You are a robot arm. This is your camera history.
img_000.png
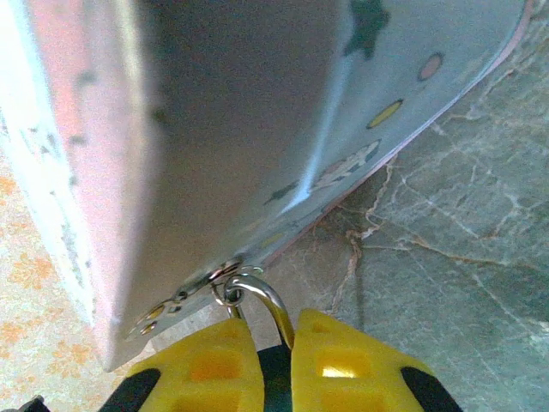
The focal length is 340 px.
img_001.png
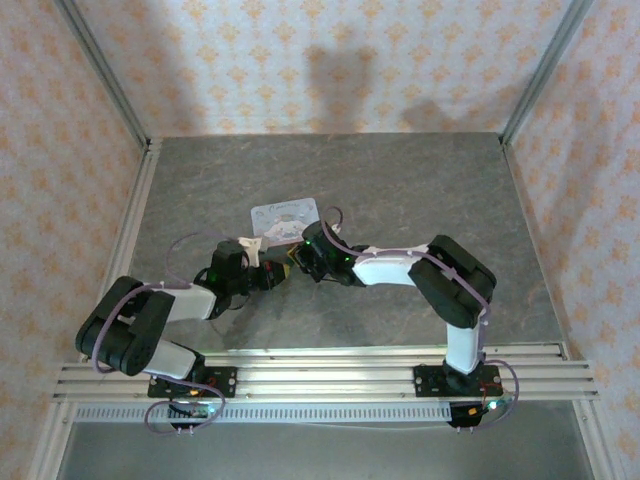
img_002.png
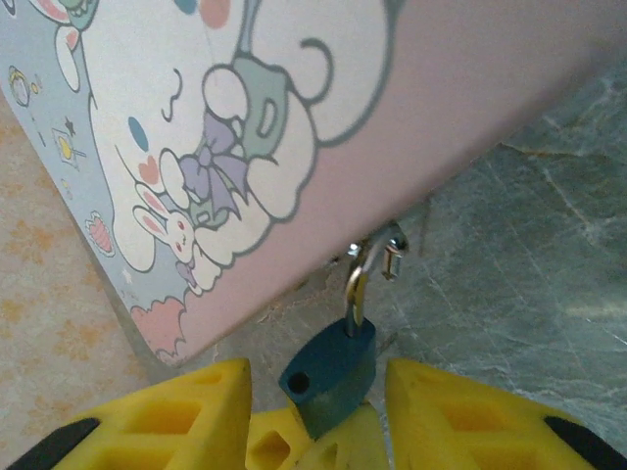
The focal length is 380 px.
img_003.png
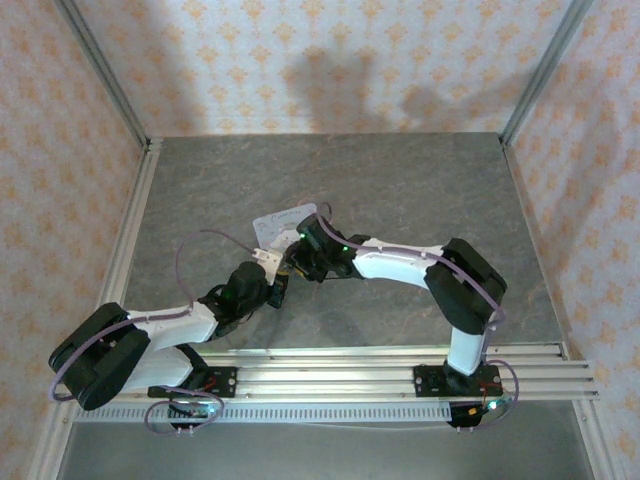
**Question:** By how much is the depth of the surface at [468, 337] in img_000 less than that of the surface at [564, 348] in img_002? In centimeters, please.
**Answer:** 2.1cm

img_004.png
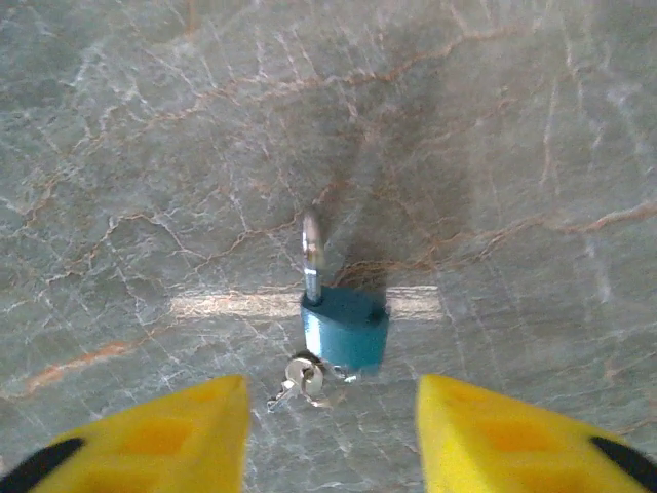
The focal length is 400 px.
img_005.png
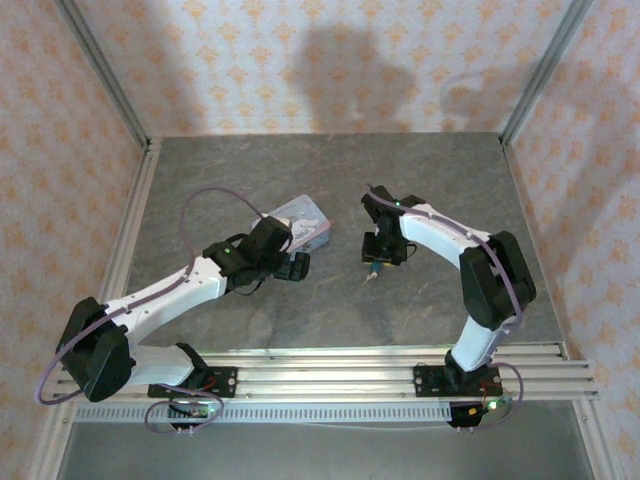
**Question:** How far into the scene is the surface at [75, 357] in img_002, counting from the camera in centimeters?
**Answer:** 50.6cm

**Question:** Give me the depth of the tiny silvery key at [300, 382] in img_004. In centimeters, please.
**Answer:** 14.3cm

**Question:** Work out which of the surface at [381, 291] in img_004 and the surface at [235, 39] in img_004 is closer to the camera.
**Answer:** the surface at [235, 39] in img_004

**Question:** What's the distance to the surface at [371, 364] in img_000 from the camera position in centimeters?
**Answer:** 6.7cm

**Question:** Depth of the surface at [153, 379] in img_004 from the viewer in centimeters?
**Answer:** 15.1cm

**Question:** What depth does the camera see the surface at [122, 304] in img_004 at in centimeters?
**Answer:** 13.9cm

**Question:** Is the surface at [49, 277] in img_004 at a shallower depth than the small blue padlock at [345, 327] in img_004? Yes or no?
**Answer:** no

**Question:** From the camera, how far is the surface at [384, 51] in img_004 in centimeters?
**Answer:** 10.1cm

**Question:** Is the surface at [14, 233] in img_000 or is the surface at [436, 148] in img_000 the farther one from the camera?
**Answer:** the surface at [14, 233] in img_000

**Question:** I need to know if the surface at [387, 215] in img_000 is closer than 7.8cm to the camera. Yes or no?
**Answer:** no

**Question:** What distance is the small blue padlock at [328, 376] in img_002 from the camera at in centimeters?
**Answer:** 9.6cm

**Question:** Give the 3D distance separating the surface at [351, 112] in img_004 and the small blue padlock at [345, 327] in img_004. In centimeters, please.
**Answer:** 5.9cm

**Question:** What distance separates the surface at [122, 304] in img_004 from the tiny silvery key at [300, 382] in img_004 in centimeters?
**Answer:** 6.8cm

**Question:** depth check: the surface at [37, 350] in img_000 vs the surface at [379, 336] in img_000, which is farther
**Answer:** the surface at [37, 350] in img_000

